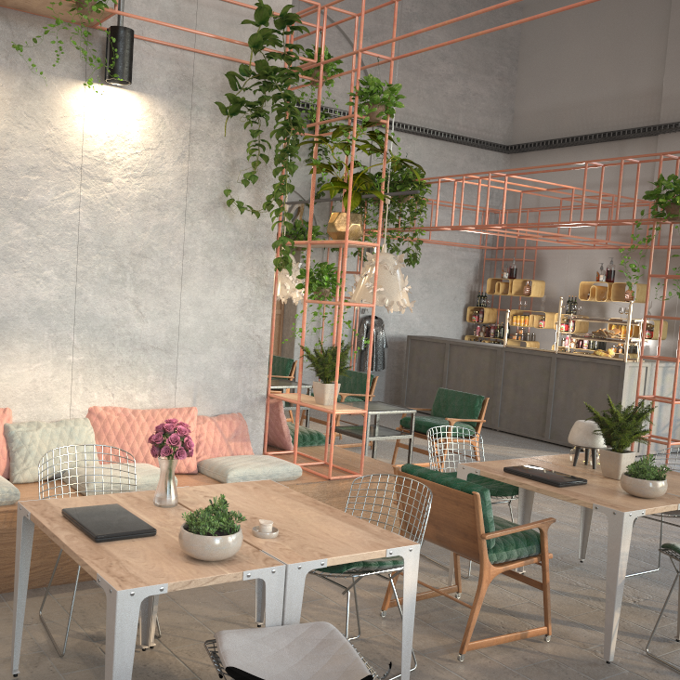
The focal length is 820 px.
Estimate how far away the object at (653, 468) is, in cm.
548.9
